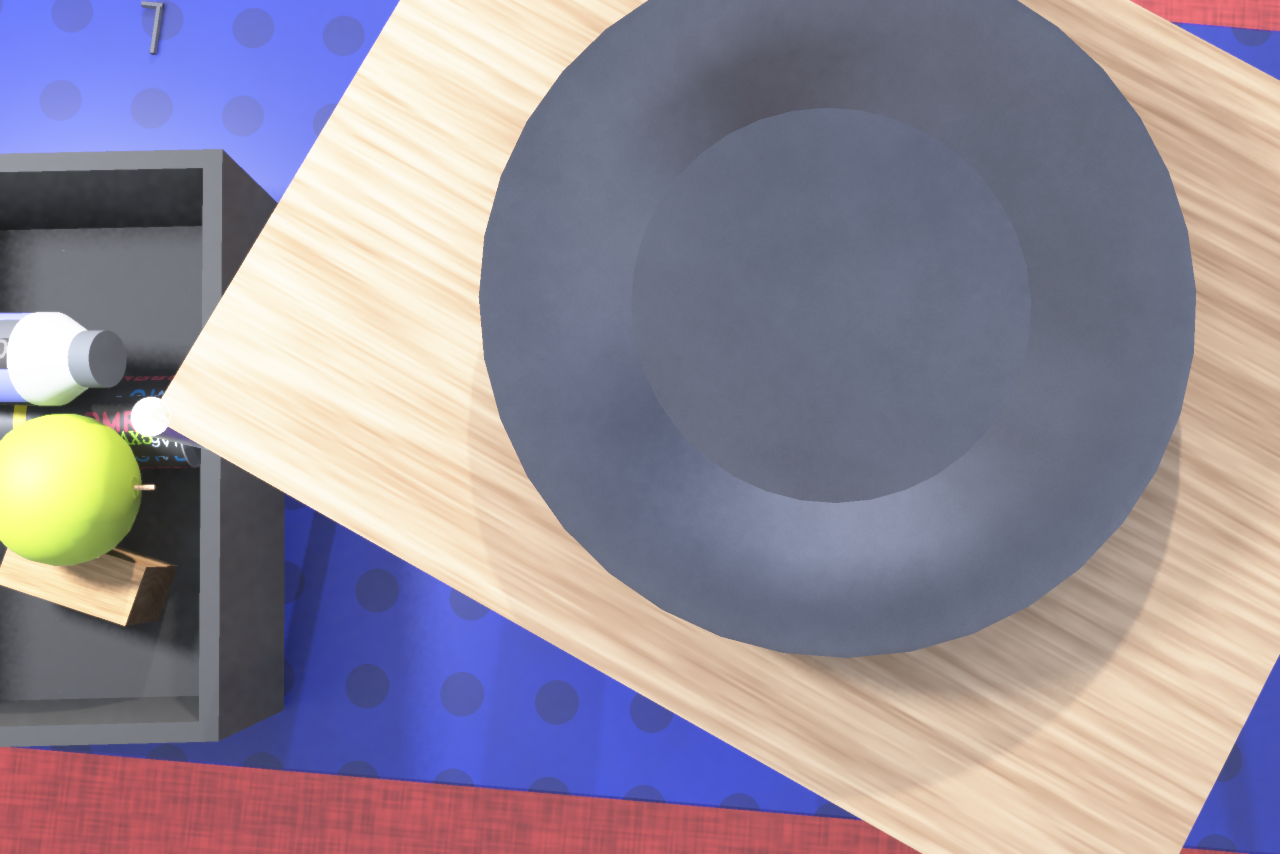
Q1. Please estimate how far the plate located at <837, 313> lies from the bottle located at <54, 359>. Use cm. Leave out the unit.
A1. 42.1

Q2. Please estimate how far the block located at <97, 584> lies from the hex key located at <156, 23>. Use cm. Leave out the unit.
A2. 34.4

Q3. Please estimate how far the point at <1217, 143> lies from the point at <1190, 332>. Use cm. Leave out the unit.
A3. 8.1

